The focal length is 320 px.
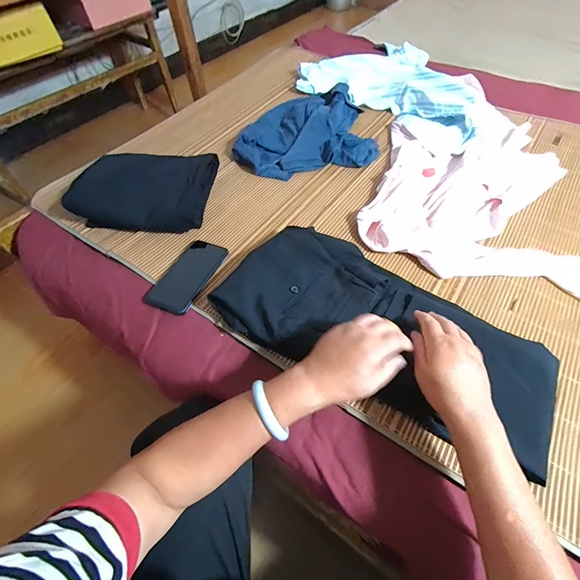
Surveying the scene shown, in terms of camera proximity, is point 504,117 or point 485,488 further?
point 504,117

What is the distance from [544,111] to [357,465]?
1143mm

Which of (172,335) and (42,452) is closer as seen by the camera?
(172,335)

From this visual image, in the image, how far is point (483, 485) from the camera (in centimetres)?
31.5

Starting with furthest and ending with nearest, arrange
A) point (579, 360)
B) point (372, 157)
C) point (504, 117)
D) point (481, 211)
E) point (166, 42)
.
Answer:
1. point (166, 42)
2. point (504, 117)
3. point (372, 157)
4. point (481, 211)
5. point (579, 360)

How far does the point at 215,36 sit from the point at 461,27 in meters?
1.34

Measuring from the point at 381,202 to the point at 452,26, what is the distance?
4.038 ft

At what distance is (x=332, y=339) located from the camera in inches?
15.98

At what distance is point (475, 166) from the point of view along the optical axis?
0.74m

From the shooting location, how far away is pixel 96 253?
2.052 feet

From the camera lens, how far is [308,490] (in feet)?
1.78

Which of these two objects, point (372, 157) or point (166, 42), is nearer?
point (372, 157)

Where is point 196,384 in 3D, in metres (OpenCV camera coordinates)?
(-0.141, 0.143, 0.490)

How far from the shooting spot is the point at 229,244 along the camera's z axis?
2.074 feet

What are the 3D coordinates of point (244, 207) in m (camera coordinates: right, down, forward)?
(-0.097, -0.178, 0.699)

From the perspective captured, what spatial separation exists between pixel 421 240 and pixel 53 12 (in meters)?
1.29

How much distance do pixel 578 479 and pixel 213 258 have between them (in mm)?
624

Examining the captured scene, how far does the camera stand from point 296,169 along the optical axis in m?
0.77

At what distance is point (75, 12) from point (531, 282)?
1.51m

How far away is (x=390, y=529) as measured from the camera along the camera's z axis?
48.3 cm

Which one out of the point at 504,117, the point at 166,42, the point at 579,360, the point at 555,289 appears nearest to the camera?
the point at 579,360

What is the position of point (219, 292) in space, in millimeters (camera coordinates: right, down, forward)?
(-111, 3, 509)

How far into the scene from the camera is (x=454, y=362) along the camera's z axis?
380 millimetres
